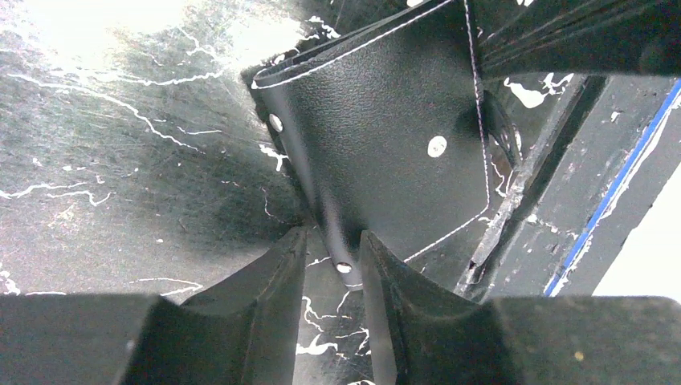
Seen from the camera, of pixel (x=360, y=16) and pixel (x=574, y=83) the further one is pixel (x=574, y=83).
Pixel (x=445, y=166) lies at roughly 14 cm from the camera.
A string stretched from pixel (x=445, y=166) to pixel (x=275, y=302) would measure 9 cm.
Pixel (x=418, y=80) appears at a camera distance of 12 cm.
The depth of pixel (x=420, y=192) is 15 cm.
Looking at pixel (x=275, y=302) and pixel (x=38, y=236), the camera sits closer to pixel (x=275, y=302).
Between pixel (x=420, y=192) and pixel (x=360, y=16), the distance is 7 cm.
